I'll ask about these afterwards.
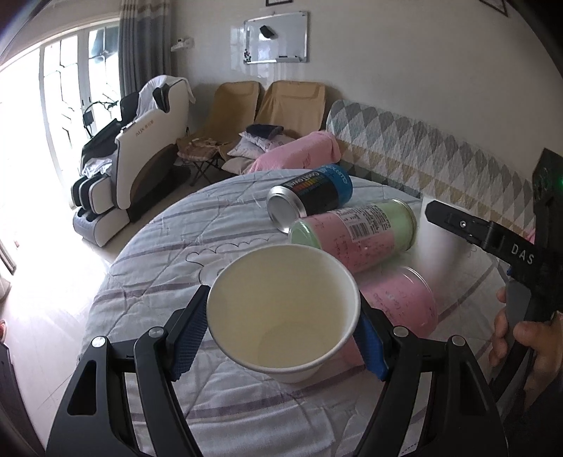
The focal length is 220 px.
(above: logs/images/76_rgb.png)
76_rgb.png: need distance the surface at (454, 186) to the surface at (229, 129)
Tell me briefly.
I get 165.9 centimeters.

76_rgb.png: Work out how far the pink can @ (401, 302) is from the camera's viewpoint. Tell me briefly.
Around 12.1 centimeters.

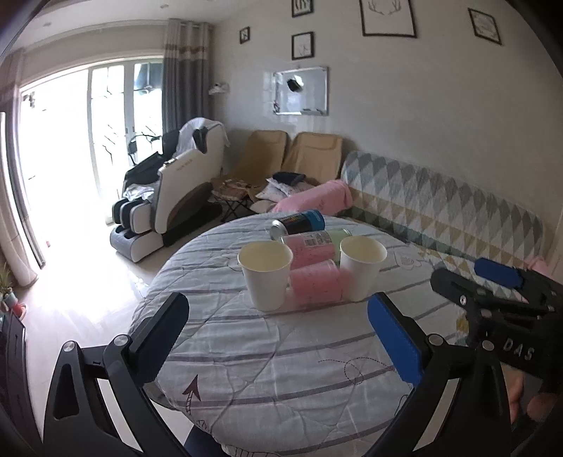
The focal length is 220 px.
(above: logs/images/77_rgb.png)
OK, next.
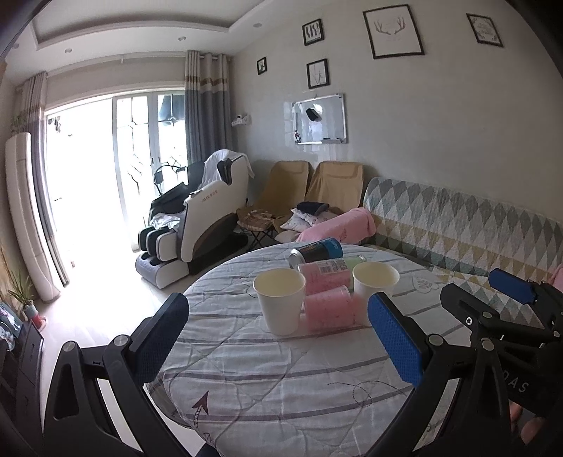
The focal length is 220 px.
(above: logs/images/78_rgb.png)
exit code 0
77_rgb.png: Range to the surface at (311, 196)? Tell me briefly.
Estimated at 114.9 centimeters.

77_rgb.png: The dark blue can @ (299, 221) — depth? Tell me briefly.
Around 42.9 centimeters.

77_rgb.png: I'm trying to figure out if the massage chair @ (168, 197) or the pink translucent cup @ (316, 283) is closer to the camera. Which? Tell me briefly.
It's the pink translucent cup.

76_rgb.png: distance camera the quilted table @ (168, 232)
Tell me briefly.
Roughly 25.3 centimeters from the viewpoint.

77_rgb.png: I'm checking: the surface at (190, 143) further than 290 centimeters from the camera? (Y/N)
N

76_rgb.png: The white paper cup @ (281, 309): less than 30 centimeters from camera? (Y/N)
Y

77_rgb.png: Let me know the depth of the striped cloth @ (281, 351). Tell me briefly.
23.4 centimeters from the camera.

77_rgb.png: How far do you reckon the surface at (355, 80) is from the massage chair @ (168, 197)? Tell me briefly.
Around 165.3 centimeters, point to point.

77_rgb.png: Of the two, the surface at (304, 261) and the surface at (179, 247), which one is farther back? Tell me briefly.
The farther one is the surface at (179, 247).

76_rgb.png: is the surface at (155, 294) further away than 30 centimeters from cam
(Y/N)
N

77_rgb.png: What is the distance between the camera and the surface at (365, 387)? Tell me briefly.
Roughly 18.1 centimeters.

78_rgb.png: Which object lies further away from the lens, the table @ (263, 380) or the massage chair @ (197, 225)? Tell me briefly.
The massage chair is more distant.

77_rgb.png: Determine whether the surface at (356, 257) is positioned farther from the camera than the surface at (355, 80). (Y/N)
N

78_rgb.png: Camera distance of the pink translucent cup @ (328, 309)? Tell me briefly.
That's 27.8 centimeters.

